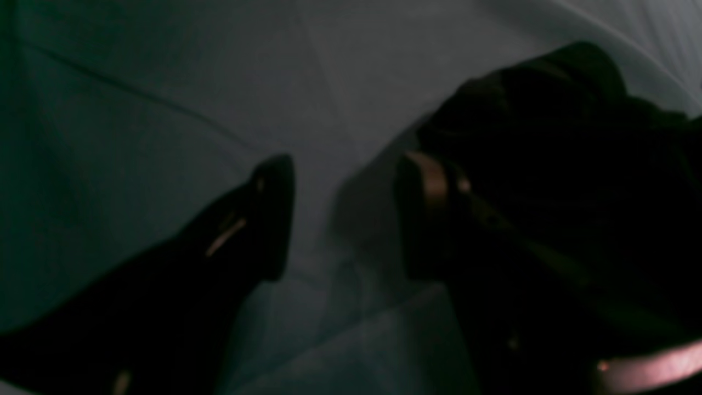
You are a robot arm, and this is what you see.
- What is the depth value of the surface at <324, 239>? A rough figure will do. Tell me briefly.
- Somewhere near 173 mm.
- How far is the surface at <350, 188> from where the picture was taken? A rough figure will do. Tell me briefly.
- Approximately 177 mm.
- How much distance separates the camera from the surface at <337, 27>? A rough figure will do. Tell me briefly.
- It's roughly 174 mm from the lens.
